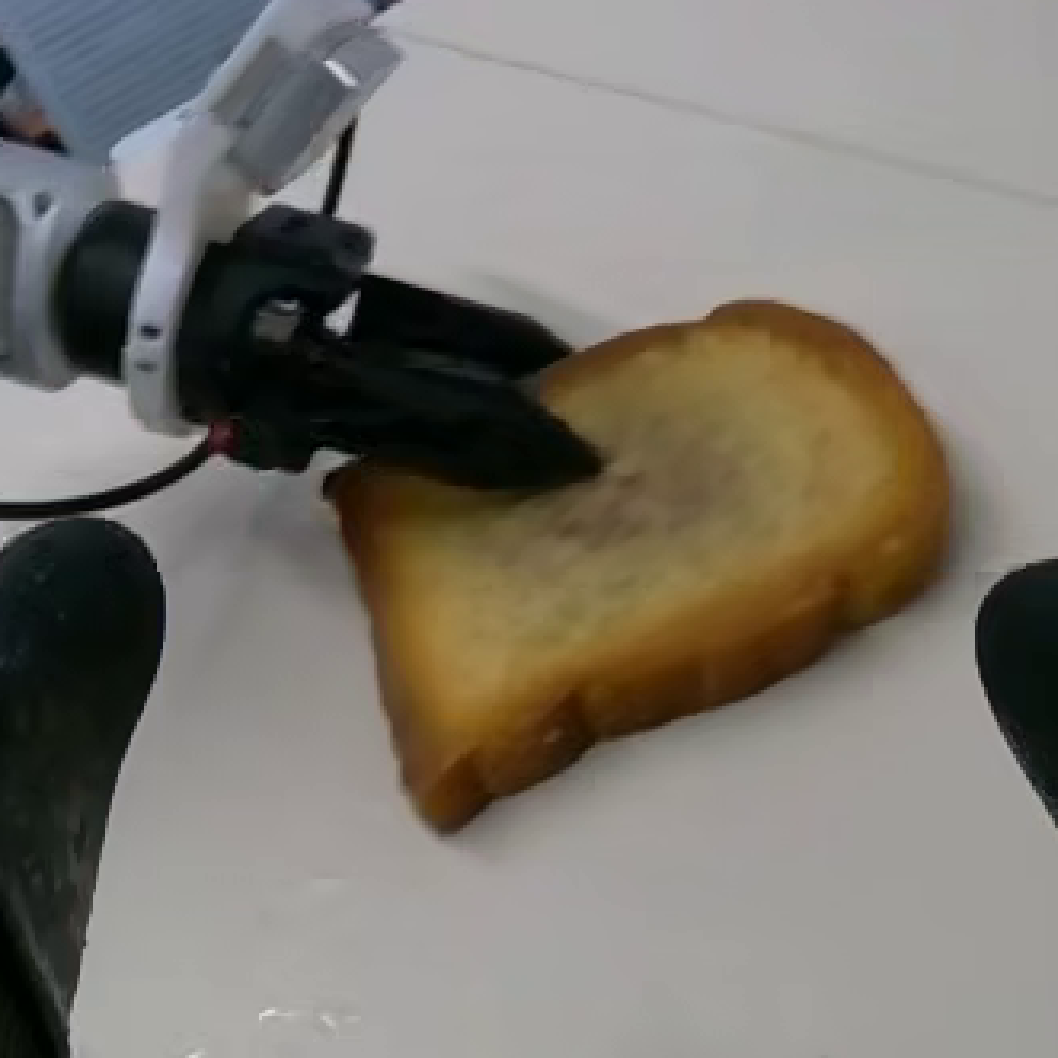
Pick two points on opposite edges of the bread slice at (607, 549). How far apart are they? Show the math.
Actual size ~ 13.6 cm
Edge pixels: (378, 654), (919, 408)
Size in the image = sqrt((919 - 378)**2 + (654 - 408)**2) = 594 px
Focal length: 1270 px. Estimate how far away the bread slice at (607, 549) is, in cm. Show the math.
Distance from the camera = focal length * actual size / size in the image = 1270 * 13.6 / 594 = 29.1 cm
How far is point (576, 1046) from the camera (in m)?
0.22
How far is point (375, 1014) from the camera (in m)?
0.24
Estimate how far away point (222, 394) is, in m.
0.31
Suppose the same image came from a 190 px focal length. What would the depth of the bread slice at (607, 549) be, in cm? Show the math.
Distance from the camera = focal length * actual size / size in the image = 190 * 13.6 / 594 = 4.4 cm
